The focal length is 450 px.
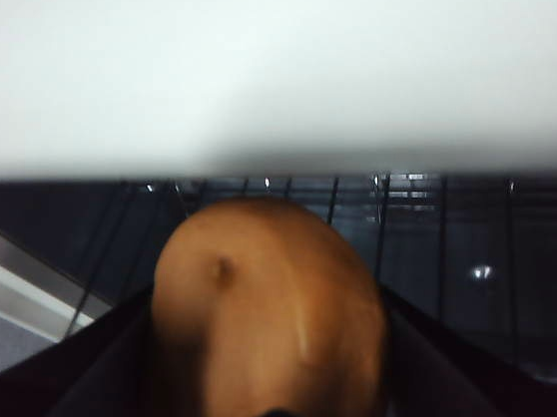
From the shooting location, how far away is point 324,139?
68mm

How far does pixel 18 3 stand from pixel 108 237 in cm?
13.6

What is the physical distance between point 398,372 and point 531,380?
3.5cm

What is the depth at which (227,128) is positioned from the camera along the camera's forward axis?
0.245 feet

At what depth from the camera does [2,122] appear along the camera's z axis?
9.7 centimetres

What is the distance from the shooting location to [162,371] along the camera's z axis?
97 millimetres

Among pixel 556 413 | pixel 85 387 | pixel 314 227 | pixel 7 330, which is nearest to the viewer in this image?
pixel 556 413

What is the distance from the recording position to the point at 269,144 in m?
0.07

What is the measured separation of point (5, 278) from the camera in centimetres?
19.0

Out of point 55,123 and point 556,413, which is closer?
point 556,413

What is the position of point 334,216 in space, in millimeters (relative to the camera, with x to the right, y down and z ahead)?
(33, 5, 263)

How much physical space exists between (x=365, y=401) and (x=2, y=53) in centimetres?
11.6

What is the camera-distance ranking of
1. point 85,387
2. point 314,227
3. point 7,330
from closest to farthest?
point 85,387 < point 314,227 < point 7,330

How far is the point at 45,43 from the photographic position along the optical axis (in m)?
0.10

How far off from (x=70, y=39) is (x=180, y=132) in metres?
0.04

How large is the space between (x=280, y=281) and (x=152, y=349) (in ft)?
0.12

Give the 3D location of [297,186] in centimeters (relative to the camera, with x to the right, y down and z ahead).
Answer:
(1.2, -1.4, 27.7)

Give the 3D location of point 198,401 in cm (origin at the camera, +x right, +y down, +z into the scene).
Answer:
(-1.6, 3.8, 8.7)

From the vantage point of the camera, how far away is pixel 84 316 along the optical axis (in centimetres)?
21.8

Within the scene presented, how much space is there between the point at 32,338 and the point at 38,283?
157mm

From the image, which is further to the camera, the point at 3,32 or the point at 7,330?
the point at 7,330

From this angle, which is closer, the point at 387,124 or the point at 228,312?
the point at 387,124

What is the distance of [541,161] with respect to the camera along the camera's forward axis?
0.06m
